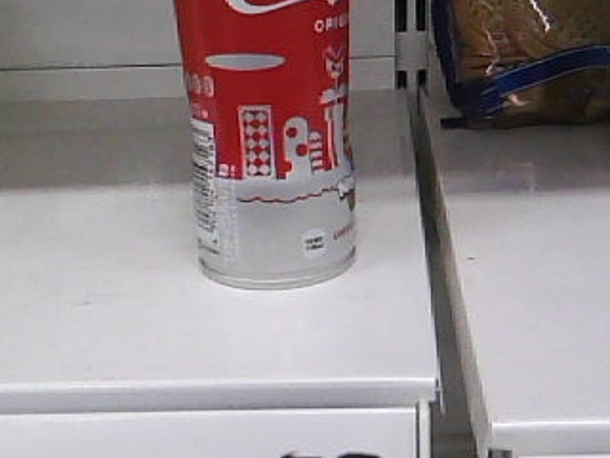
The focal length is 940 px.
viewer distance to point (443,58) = 46 centimetres
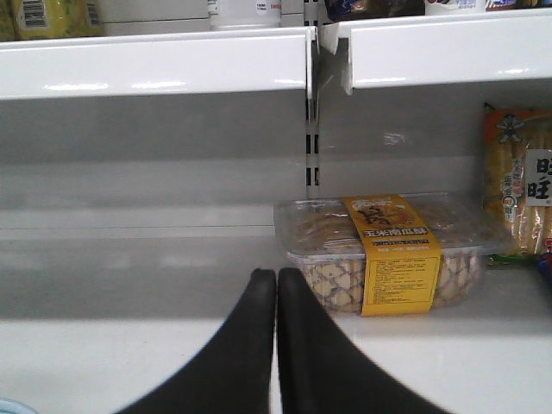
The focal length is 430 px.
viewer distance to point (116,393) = 38 centimetres
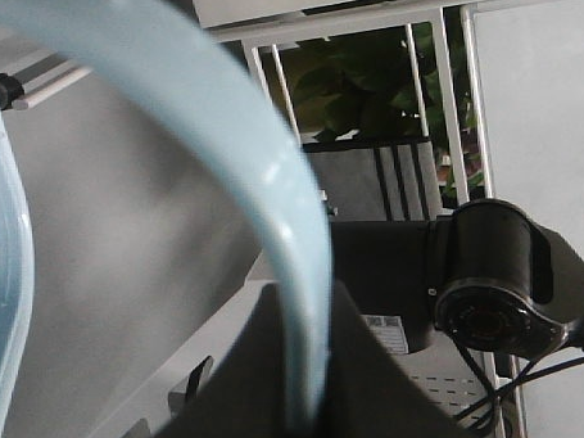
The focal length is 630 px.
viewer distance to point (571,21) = 99 centimetres
